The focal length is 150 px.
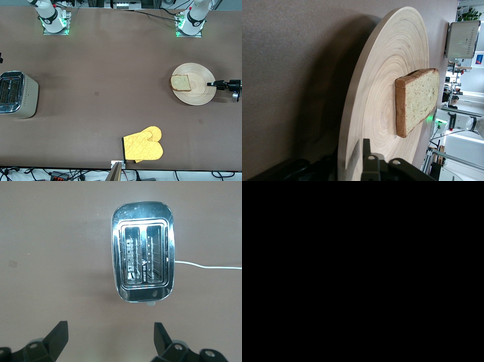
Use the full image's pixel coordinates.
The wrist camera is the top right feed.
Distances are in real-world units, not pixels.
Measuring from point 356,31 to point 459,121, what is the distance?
3.924ft

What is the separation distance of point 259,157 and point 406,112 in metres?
0.216

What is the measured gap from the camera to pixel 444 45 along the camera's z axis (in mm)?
1030

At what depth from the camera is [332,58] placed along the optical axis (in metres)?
0.139

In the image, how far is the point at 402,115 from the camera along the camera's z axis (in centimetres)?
26.1

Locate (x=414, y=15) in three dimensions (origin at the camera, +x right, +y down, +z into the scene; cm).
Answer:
(6.5, -9.9, 18.7)

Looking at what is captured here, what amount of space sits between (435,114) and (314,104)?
118.8 cm

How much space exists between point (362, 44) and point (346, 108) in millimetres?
101

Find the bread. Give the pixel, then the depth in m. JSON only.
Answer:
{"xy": [418, 99], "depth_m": 0.278}

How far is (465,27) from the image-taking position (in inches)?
37.05

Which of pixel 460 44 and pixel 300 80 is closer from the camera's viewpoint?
pixel 300 80

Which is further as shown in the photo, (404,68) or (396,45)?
(404,68)

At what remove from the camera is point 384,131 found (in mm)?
236

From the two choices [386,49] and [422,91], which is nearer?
[386,49]

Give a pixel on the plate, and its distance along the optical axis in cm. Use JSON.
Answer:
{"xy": [393, 75], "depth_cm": 22.8}

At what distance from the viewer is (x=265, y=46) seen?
3.52 inches

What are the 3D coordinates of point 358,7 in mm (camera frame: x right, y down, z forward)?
(-6, -94, 161)

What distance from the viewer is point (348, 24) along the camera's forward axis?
151mm

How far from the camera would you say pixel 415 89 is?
26.2cm
